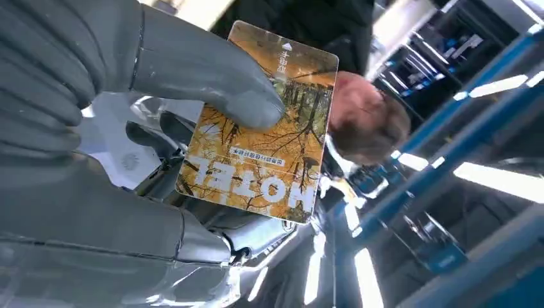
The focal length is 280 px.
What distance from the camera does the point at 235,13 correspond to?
0.701 meters

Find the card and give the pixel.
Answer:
[272, 154]
